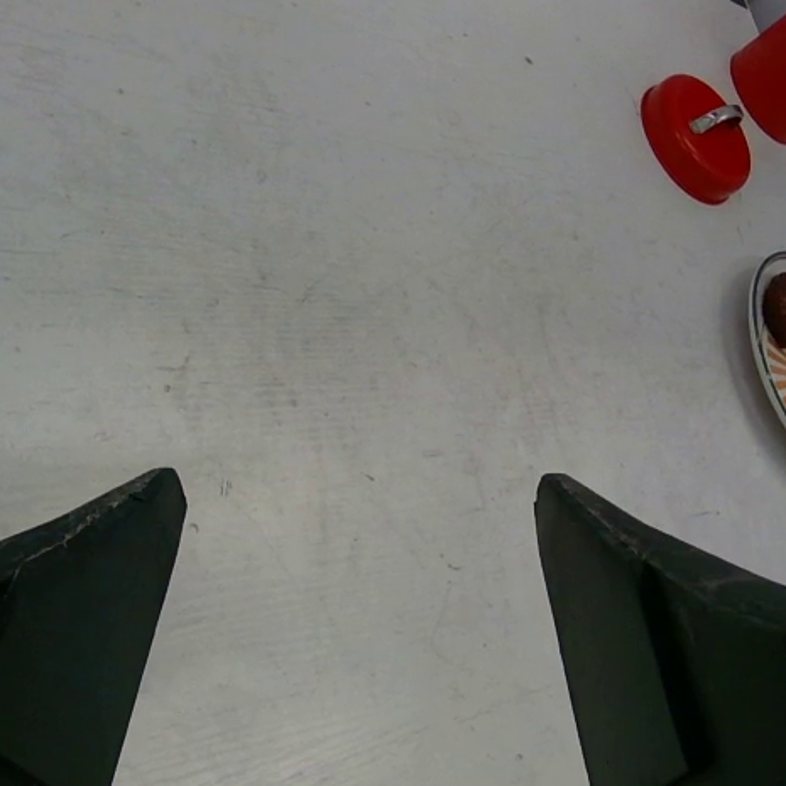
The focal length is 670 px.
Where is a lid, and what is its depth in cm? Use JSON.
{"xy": [698, 142], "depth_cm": 50.2}
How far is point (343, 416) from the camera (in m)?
0.299
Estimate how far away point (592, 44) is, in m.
0.511
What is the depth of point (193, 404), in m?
0.265
